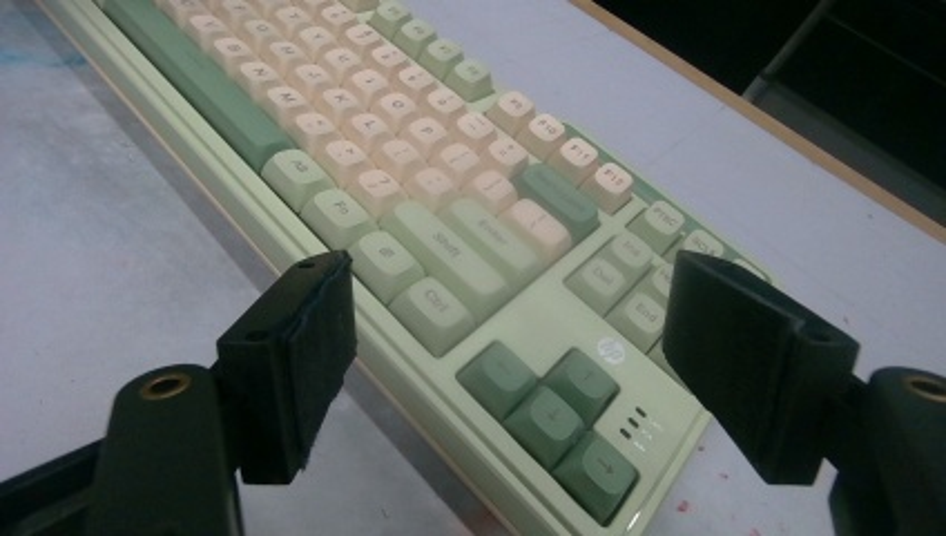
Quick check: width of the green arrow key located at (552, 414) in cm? 1.7
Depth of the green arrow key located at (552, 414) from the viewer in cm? 13.7
